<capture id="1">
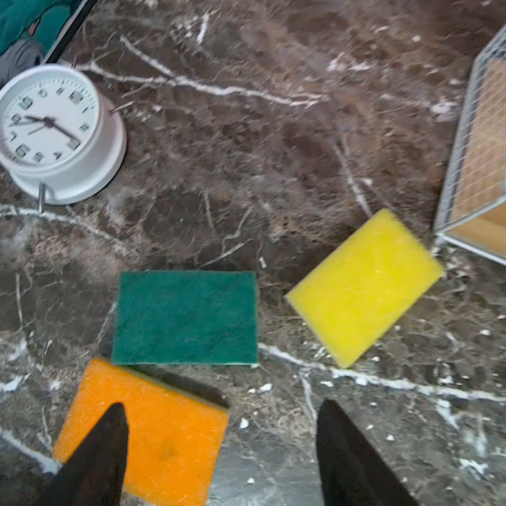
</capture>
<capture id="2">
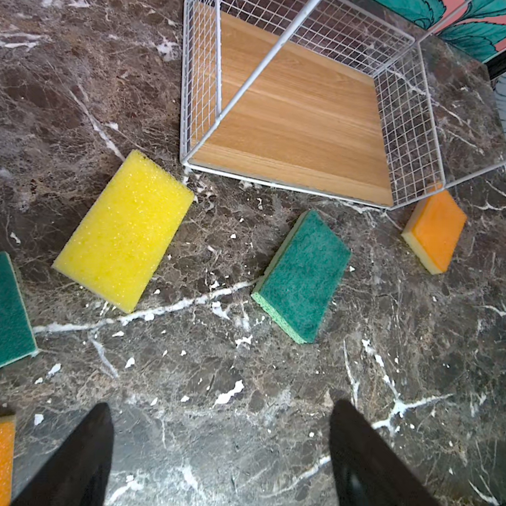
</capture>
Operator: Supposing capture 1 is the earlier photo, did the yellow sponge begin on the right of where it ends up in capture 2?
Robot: yes
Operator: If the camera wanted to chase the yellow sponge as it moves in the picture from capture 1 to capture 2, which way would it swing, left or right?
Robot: left
